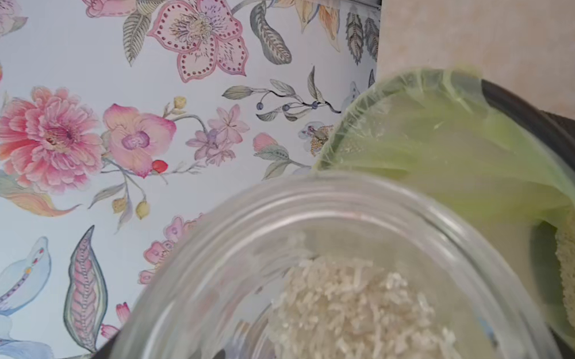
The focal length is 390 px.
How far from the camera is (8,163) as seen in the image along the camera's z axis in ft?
1.77

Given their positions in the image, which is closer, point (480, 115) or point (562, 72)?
point (480, 115)

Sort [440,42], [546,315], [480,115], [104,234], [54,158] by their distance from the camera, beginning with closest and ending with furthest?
[480,115] < [546,315] < [440,42] < [54,158] < [104,234]

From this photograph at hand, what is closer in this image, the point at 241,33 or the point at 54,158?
the point at 54,158

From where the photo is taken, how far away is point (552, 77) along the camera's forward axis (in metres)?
0.36

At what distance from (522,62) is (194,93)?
1.520 feet

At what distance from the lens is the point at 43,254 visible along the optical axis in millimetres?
573

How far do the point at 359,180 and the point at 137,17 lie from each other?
57.6 cm

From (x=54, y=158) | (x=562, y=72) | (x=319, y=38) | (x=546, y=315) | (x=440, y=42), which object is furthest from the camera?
(x=319, y=38)

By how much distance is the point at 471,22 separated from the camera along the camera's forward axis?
45.6 centimetres

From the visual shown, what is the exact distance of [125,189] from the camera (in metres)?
0.60

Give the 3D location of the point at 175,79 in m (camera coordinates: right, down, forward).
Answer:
(-0.168, -0.146, 0.599)

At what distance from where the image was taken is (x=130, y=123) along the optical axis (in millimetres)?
586

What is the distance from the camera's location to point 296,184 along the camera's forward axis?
0.09 m

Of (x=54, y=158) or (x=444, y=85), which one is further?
(x=54, y=158)

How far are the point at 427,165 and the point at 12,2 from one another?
0.55 m

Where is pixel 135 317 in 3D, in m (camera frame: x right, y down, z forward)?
(-0.030, 0.026, 0.089)

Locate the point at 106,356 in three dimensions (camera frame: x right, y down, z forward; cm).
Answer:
(-3.5, 3.2, 8.8)

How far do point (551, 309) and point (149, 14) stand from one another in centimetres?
59.8

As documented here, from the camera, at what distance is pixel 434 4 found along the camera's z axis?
517mm

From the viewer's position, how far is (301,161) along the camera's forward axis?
0.70m

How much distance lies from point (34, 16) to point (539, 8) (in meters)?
0.62

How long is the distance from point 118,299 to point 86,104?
0.869 feet
